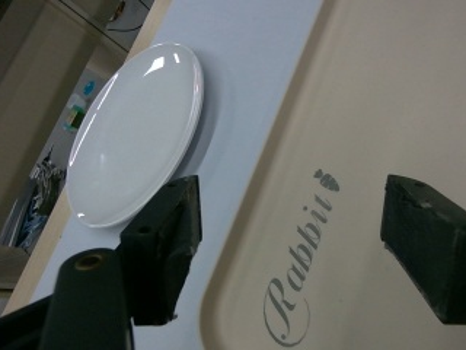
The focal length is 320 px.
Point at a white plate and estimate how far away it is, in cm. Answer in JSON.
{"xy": [139, 131], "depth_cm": 33.3}
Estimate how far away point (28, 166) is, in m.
1.25
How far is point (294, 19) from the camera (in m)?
0.27
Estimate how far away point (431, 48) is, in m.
0.19
